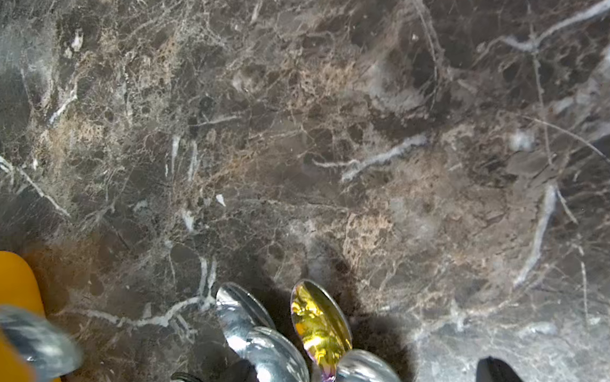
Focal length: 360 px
From where the camera stands, is the point at (133, 292) or the point at (599, 293) closer?
point at (599, 293)
Tell me the distance from the viewpoint to the point at (578, 56). In centimetres, please.
12.1
Roughly how far is the point at (578, 56) from the point at (418, 113) in the actual scene? In centimetres, please.
6.6
